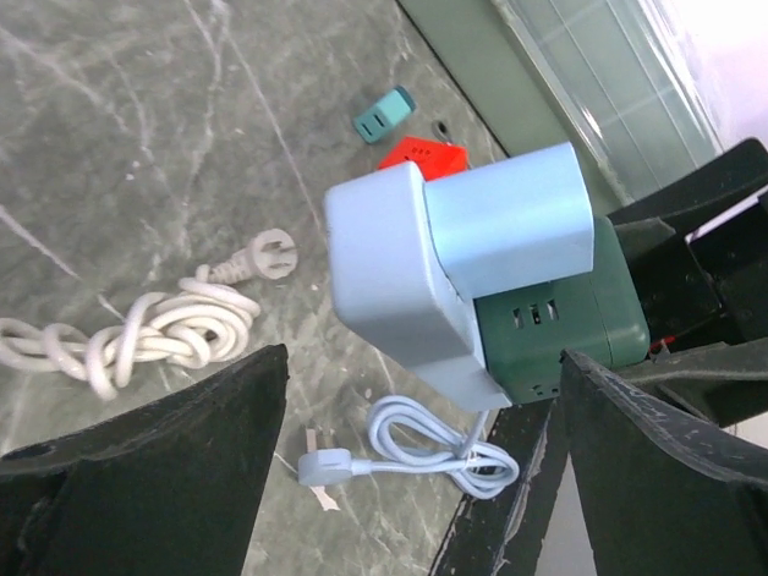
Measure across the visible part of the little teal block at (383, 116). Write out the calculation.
True span ≈ 5.8 cm
Edge pixels: (360, 135), (409, 95)
Span in the image = √((409 - 360)² + (135 - 95)²) = 63 px
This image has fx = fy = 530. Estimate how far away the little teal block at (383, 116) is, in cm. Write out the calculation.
Distance = focal length × true span / span in the image = 530 × 5.8 / 63 = 48.8 cm
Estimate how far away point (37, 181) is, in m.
0.299
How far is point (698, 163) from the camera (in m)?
0.572
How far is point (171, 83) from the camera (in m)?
0.371
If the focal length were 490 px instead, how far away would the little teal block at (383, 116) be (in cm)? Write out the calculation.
Distance = focal length × true span / span in the image = 490 × 5.8 / 63 = 45.1 cm
